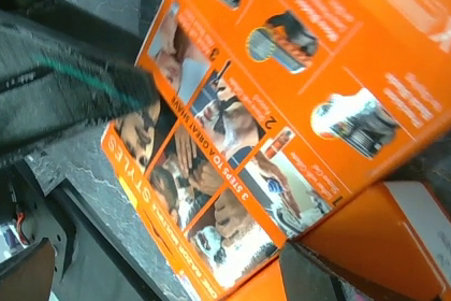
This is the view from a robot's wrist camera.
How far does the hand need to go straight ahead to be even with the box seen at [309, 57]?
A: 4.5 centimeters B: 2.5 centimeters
B: 2.5 centimeters
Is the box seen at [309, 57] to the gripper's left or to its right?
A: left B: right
B: right
